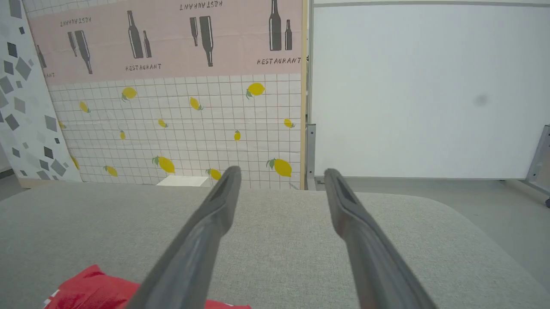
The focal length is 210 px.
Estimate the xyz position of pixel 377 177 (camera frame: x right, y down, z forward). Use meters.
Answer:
(0.569, 0.134, 1.166)

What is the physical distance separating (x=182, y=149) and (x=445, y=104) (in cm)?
129.1

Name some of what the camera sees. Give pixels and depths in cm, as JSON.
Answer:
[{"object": "shirt", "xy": [95, 287], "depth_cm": 23.2}]

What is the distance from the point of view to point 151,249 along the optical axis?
0.313 meters

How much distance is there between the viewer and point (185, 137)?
1019mm

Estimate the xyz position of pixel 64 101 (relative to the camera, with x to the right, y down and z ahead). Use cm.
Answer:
(-106.9, -26.8, 103.7)

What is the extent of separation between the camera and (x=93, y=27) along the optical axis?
2.906 feet

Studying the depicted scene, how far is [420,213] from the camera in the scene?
1.290ft

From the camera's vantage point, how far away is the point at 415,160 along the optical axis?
110.6 centimetres

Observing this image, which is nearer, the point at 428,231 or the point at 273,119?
the point at 428,231

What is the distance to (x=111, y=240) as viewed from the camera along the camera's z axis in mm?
331

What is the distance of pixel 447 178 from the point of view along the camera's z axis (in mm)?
1119

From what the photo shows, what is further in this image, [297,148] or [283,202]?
[297,148]

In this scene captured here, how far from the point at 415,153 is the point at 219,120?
1.003 metres

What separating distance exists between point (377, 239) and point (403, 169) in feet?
4.105

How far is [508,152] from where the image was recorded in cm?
103.1

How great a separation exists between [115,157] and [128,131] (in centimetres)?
19.0

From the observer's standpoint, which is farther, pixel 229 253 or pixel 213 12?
pixel 213 12
